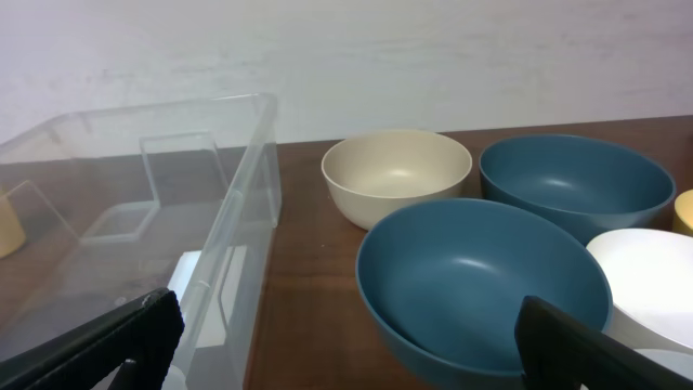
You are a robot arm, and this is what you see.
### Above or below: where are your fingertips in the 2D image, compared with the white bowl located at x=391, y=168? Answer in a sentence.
In the 2D image, the fingertips are below the white bowl located at x=391, y=168.

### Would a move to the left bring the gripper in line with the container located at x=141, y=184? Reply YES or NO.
YES

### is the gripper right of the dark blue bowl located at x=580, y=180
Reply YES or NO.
NO

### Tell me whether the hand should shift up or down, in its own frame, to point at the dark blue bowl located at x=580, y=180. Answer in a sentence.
It's down in the gripper's frame.

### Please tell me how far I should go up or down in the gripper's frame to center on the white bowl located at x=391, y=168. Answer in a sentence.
Go 3.7 inches down.

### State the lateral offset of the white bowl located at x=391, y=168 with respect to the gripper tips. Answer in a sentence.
It's 2.4 inches to the right.

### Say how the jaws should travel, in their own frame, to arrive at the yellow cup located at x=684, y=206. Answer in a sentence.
The gripper should go 12.4 inches to the right, 2.9 inches down and 8.6 inches forward.

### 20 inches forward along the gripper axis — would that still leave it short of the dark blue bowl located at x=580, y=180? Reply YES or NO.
NO

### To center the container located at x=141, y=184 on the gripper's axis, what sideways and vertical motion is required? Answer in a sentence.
Aligning the claw with the container located at x=141, y=184 in the end effector's frame takes 10.3 inches to the left and 4.1 inches down.

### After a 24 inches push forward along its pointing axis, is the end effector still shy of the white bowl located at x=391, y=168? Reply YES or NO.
NO

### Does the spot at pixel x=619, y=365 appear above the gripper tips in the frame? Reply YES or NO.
NO.

